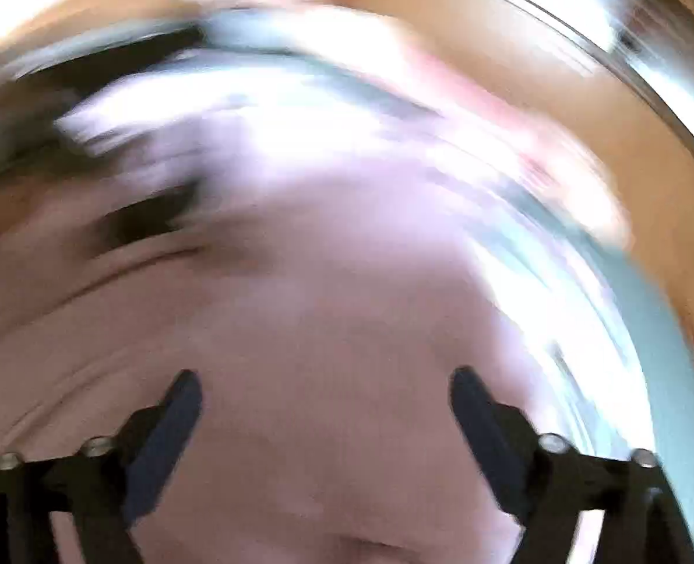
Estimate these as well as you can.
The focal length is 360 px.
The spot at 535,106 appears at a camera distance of 904 millimeters.
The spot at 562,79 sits 857 millimeters from the camera.
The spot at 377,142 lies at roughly 465 millimeters from the camera.
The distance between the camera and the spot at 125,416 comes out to 168 millimeters.
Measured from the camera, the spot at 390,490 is 190 millimeters away.
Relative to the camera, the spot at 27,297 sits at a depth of 178 millimeters.
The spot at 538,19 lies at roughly 786 millimeters from the camera.
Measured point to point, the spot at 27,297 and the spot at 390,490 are 275 millimeters apart.
